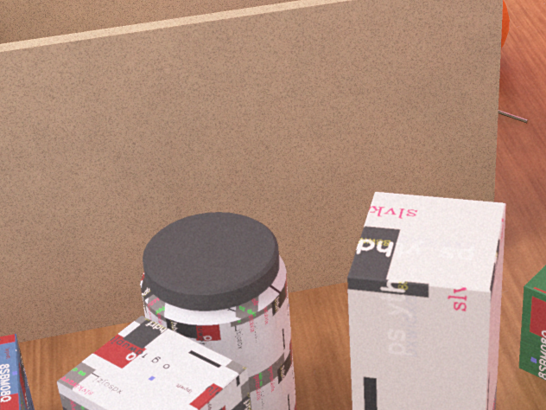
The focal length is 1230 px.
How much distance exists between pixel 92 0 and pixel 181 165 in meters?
0.292

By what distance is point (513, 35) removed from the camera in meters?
1.182

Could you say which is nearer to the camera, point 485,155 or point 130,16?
point 485,155

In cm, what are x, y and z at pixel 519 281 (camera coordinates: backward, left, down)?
(-87.4, -17.6, 5.5)

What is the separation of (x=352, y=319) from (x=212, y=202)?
254 millimetres

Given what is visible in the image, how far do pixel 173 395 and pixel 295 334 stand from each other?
227mm

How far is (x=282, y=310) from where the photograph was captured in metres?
0.694

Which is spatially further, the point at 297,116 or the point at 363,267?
the point at 297,116

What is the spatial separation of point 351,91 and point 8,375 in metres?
0.280

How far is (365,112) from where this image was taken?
81.0cm

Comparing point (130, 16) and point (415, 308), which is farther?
point (130, 16)

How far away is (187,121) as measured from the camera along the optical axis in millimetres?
787

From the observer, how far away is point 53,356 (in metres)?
0.841

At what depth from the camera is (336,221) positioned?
2.803 ft

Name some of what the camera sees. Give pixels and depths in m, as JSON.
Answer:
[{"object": "jar", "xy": [225, 297], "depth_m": 0.662}]

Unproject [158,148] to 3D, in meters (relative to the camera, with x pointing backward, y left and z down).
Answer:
(-0.793, 0.073, -0.036)

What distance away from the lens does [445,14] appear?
2.565 ft

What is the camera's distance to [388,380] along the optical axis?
607 mm
